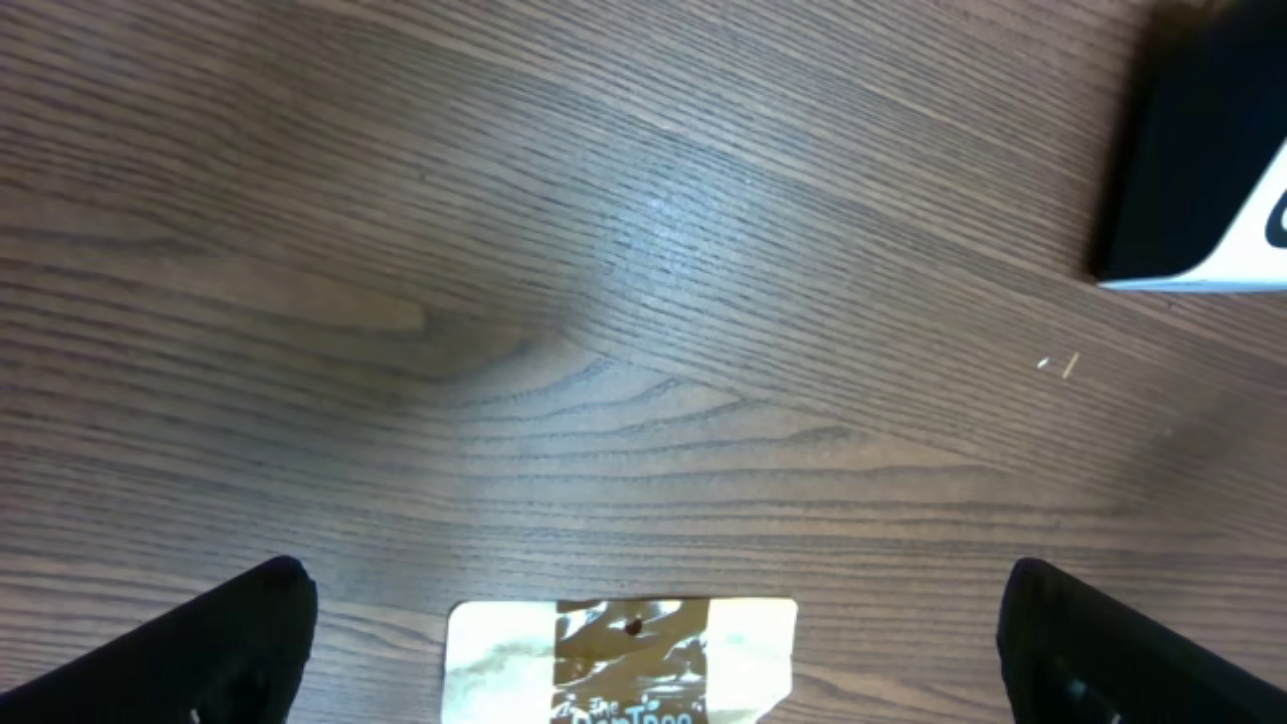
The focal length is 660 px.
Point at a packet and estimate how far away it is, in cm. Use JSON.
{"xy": [650, 660], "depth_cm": 29.8}
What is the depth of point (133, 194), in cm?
21.0
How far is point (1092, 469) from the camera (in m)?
0.337
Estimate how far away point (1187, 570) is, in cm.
37.3
